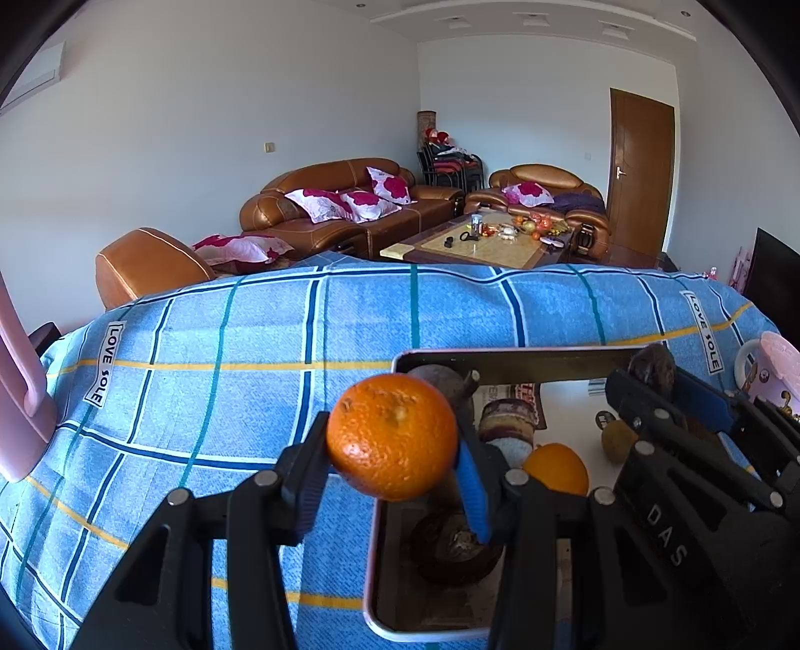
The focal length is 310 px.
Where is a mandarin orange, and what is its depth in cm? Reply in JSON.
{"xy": [393, 429], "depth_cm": 9.1}
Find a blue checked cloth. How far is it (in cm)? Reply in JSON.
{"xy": [223, 373], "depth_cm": 21.5}
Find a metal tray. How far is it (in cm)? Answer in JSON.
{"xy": [501, 366], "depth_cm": 18.6}
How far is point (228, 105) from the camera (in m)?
1.583
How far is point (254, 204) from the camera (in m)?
2.017
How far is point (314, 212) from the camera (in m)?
1.920
